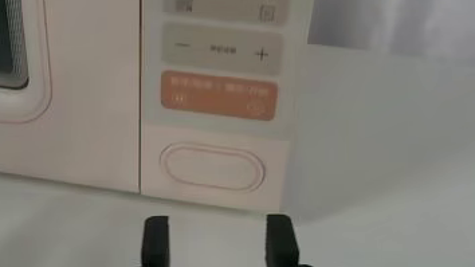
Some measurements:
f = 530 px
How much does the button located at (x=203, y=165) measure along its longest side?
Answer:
2.3 inches
